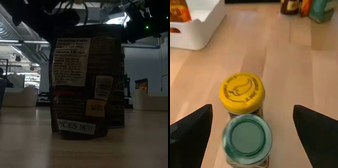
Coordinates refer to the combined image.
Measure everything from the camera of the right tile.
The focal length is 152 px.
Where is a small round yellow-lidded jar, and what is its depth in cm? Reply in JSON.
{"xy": [241, 92], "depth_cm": 15.7}
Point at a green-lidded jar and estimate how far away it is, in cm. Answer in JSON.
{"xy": [247, 137], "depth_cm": 13.2}
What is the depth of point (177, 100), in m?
0.298
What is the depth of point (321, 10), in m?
0.343
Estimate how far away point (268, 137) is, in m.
0.130
